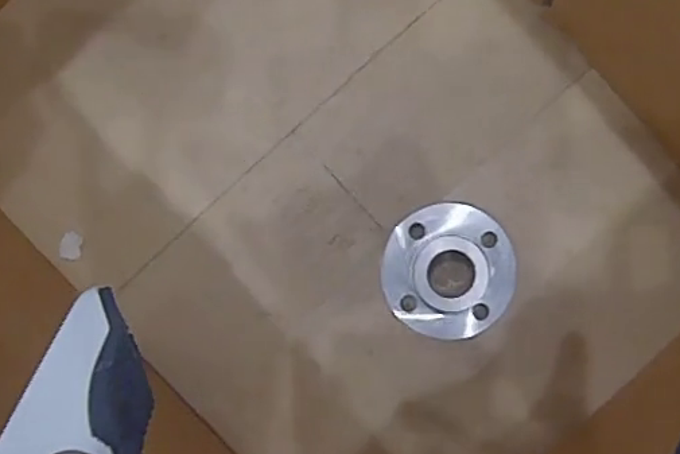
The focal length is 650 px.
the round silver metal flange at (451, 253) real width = 0.055 meters
